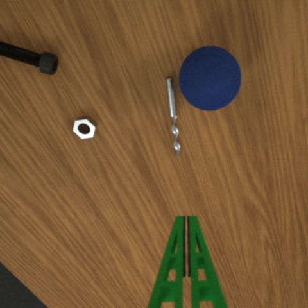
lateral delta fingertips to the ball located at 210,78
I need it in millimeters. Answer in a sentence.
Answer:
Relative to the jaws, the side-to-side position of the ball located at 210,78 is 16 mm to the right.
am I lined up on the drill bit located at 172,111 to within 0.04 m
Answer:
yes
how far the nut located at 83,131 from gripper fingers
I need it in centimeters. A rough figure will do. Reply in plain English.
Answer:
Straight-line range from the fingertips to the nut located at 83,131: 15 cm.
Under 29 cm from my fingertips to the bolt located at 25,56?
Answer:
yes
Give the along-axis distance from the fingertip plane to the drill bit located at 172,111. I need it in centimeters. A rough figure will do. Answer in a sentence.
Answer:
Measured along the approach axis, the fingertips are short of the drill bit located at 172,111 by 12 cm.
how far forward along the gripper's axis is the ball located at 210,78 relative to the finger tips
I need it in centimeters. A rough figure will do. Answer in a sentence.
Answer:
In the pointing direction, the distance still to close between the jaws and the ball located at 210,78 is 7 cm.
